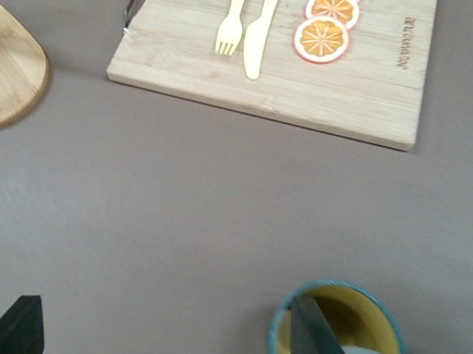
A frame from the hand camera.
camera depth of the cup at (353, 321) - 29.7 centimeters.
Up/down (gripper camera) from the tool axis to the cup at (353, 321) - Down.
sideways move to the cup at (353, 321) - Right by 12.4 centimeters.
